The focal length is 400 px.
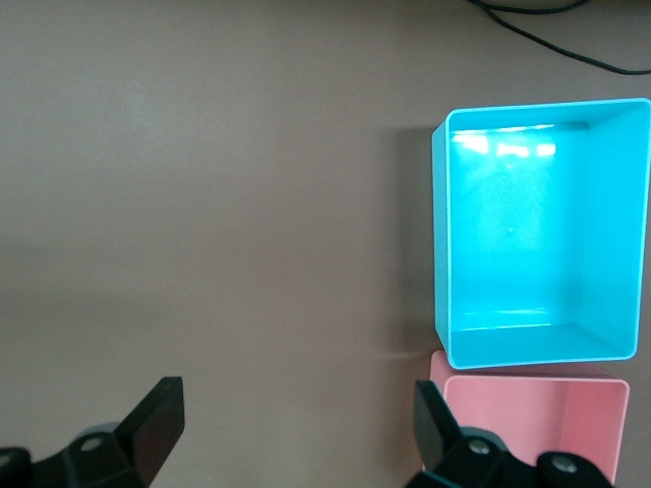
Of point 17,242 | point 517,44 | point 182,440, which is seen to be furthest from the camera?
point 182,440

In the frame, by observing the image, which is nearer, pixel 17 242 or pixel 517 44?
pixel 517 44

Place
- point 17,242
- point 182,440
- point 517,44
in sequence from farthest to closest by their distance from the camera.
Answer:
point 182,440 > point 17,242 > point 517,44

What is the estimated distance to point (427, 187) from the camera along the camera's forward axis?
563 millimetres

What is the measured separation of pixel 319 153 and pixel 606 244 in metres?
0.410

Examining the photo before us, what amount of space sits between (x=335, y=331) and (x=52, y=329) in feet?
1.410

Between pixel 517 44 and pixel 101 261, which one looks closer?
pixel 517 44

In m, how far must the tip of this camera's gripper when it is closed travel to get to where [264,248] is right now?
0.423

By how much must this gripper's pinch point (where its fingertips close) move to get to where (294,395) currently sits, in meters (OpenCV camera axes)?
(-0.041, 0.174, 0.446)

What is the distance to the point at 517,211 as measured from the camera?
0.570 metres

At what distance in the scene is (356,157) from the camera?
556 mm

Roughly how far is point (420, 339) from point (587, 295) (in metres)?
0.250

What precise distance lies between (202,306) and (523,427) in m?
0.535

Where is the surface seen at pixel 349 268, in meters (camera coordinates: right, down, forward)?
(0.031, 0.034, 0.580)

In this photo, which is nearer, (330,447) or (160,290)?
(160,290)

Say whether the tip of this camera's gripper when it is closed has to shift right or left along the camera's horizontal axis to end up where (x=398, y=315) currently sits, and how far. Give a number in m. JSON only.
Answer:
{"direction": "right", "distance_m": 0.116}

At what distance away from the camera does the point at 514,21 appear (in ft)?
1.734

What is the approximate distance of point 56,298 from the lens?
585 millimetres

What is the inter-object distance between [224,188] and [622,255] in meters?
0.539

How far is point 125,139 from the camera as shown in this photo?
550 mm

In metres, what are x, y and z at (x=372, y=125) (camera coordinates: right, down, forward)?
(0.063, -0.168, 0.549)

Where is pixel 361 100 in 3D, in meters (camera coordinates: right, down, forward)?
(0.047, -0.201, 0.543)

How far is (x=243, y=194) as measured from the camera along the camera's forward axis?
22.15 inches

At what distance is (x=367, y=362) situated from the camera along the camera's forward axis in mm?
602

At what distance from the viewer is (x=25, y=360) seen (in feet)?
1.968

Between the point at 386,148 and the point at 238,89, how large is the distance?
0.220 m

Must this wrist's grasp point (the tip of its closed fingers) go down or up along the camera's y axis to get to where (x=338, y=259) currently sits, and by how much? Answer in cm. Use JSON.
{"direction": "up", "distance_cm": 3.9}
